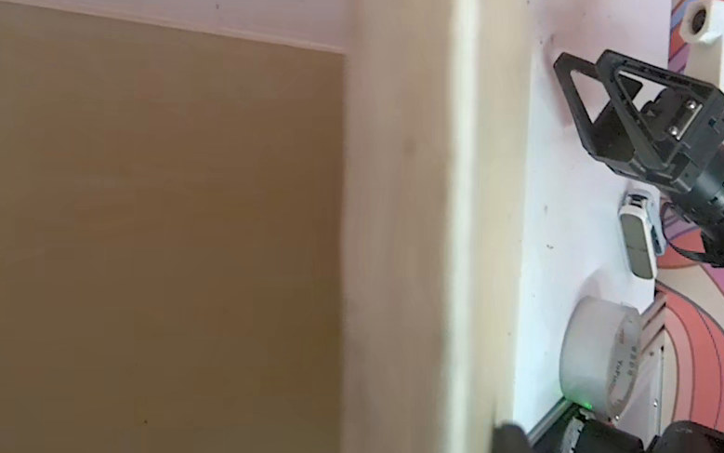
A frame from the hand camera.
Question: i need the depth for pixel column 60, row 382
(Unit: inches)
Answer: About 9.7 inches

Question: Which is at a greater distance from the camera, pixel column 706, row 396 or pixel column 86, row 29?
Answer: Pixel column 706, row 396

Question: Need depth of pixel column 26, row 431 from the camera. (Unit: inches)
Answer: About 9.5 inches

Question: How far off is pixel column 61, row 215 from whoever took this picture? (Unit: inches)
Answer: About 9.1 inches

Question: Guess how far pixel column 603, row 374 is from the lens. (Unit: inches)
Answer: About 22.6 inches

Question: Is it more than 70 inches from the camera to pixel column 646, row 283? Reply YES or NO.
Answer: NO

